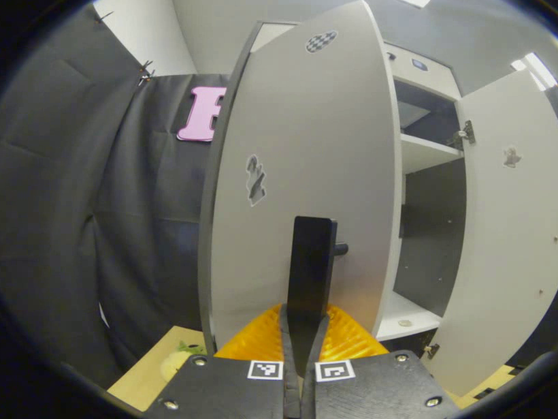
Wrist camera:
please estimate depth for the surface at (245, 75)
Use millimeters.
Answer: Estimated at 160 millimeters.
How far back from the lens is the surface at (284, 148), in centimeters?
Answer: Close to 12.3 centimeters.
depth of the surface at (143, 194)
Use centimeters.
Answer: The camera is 36.9 centimeters from the surface at (143, 194).
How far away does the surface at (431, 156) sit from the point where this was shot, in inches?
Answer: About 8.0 inches from the camera.
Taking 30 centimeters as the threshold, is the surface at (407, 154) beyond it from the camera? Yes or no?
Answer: No
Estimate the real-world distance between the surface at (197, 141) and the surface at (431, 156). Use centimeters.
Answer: approx 40.3 centimeters
